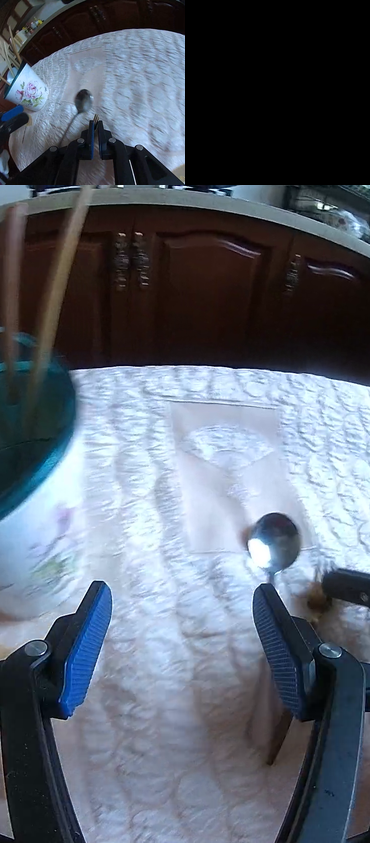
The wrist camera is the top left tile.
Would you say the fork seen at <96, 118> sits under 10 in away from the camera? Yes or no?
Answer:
yes
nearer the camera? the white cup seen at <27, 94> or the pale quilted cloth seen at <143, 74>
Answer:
pale quilted cloth
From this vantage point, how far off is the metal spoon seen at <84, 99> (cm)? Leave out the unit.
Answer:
14.8
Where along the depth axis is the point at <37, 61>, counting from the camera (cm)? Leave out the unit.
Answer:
105.1
